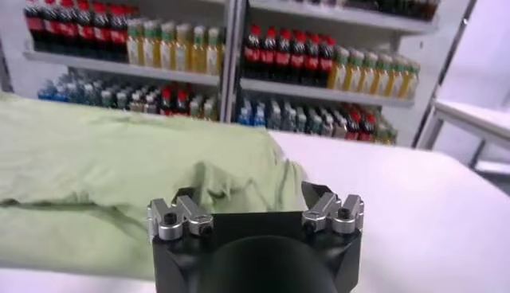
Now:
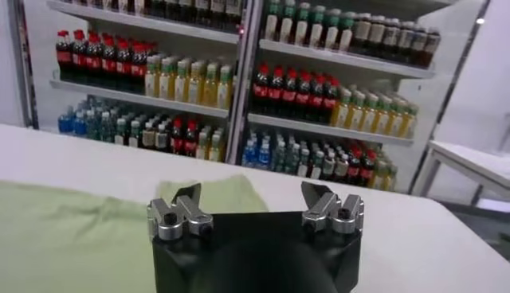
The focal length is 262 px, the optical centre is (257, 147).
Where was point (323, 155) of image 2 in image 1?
[321, 121]
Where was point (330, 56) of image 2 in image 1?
[325, 13]
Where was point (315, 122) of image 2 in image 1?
[311, 86]
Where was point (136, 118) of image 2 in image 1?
[122, 90]
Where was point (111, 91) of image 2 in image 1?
[91, 62]
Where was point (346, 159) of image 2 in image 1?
[344, 124]
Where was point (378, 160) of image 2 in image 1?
[378, 124]
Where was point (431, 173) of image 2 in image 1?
[433, 134]
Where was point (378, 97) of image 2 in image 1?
[377, 56]
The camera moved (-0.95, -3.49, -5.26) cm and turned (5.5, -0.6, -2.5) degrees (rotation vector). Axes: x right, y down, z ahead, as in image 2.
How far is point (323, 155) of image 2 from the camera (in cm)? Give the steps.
Same point in image 1: (321, 121)
Lens distortion: small
With the camera's turn undone = (321, 121) rotated by (-5.5, 0.6, 2.5) degrees = (324, 149)
Parallax in y = 149 - 155 = -6 px, too small to triangulate
Estimated depth ≈ 139.6 cm
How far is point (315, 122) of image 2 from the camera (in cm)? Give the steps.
Same point in image 1: (311, 86)
Lens distortion: small
With the camera's turn undone = (311, 86) rotated by (-5.5, 0.6, 2.5) degrees = (315, 114)
Parallax in y = 114 - 122 = -8 px, too small to triangulate
Estimated depth ≈ 134.7 cm
